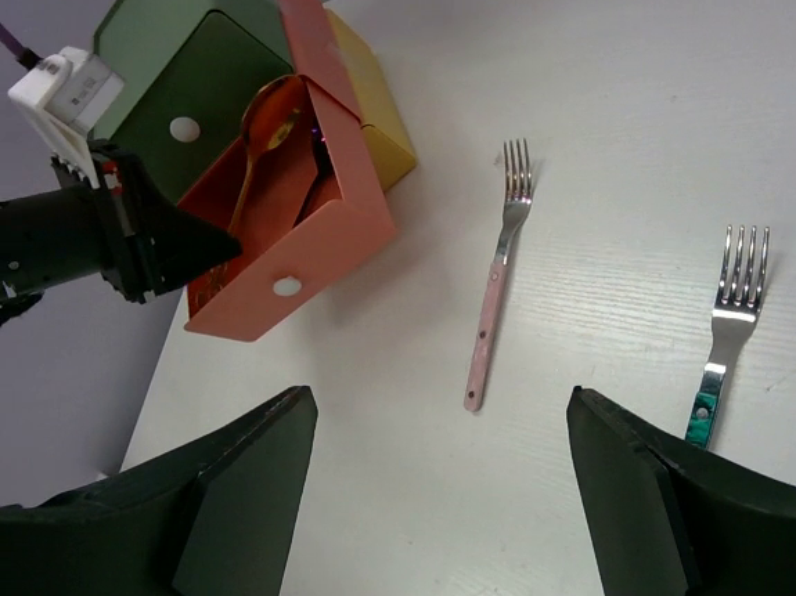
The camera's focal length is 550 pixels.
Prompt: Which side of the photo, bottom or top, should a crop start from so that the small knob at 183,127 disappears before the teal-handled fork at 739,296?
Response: Top.

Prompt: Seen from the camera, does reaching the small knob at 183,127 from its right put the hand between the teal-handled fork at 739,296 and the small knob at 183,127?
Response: Yes.

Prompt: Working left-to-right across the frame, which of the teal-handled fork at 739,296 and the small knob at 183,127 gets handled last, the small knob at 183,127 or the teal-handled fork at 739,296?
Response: The teal-handled fork.

